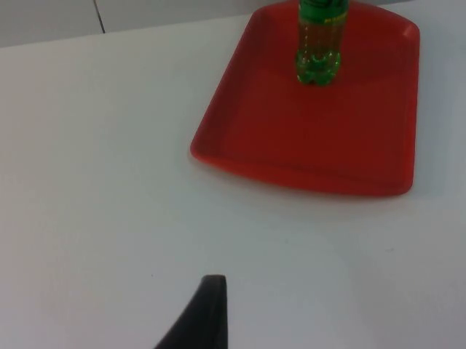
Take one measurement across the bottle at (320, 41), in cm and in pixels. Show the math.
True size: about 5.2 cm
Edge pixels: (299, 40), (340, 43)
Size in pixels = sqrt((340 - 299)^2 + (43 - 40)^2) = 41 px
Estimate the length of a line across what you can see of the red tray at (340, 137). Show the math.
True size: about 25.7 cm
Edge pixels: (216, 91), (416, 101)
Size in pixels = sqrt((416 - 216)^2 + (101 - 91)^2) = 200 px
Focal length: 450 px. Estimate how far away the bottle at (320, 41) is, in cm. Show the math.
Depth = focal length * true size / size in pixels = 450 * 5.2 / 41 = 57.1 cm
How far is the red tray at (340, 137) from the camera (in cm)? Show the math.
Depth = focal length * true size / size in pixels = 450 * 25.7 / 200 = 57.8 cm
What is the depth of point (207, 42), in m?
0.694
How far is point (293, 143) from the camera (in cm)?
54.1
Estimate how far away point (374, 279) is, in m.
0.427
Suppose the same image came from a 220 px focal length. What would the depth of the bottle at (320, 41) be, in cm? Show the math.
Depth = focal length * true size / size in pixels = 220 * 5.2 / 41 = 27.9 cm
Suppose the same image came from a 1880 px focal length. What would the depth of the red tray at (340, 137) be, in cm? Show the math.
Depth = focal length * true size / size in pixels = 1880 * 25.7 / 200 = 241.6 cm
